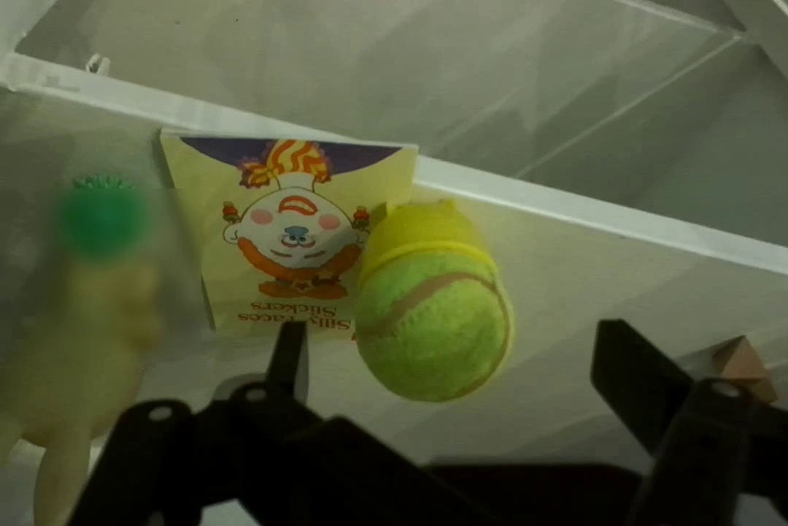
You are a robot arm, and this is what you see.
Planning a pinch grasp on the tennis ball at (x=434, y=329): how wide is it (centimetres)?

5.9cm

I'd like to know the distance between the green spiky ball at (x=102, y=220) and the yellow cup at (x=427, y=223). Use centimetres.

13.5cm

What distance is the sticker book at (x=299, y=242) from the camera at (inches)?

10.2in

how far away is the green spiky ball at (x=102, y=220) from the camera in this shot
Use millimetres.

224mm

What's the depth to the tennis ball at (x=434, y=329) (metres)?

0.190m

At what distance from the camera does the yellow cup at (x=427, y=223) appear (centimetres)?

21.8cm

